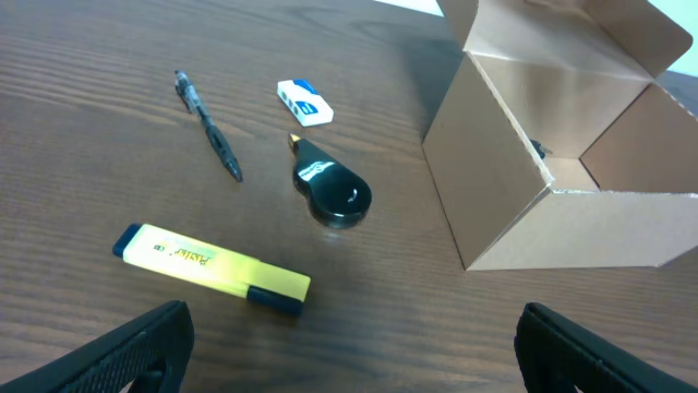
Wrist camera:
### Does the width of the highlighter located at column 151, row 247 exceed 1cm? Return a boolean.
True

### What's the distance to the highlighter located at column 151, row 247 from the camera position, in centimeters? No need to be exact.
Roughly 21cm.

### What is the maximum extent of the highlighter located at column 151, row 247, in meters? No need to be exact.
Around 0.11m, longest side.

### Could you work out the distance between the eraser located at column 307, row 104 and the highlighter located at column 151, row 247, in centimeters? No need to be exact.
It's about 18cm.

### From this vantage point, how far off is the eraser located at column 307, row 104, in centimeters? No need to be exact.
32cm or so.

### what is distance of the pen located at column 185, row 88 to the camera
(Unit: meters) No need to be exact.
It's about 0.31m away.

